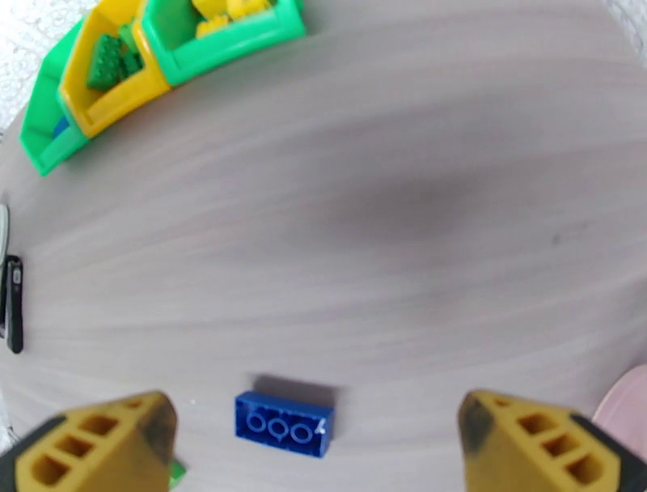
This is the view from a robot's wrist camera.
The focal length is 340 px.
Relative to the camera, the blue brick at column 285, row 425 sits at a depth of 0.191 metres.
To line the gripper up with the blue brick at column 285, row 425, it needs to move 0.025 metres left.
